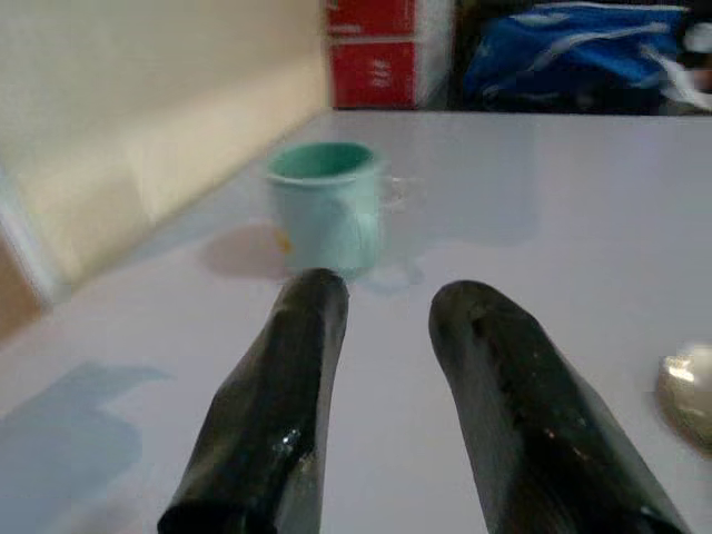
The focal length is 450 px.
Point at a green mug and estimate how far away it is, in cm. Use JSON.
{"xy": [325, 200], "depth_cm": 28.1}
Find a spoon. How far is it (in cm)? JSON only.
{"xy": [689, 392], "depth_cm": 21.8}
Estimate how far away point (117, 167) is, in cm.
37.1
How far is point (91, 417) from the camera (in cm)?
23.8
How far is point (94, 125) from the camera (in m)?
0.34
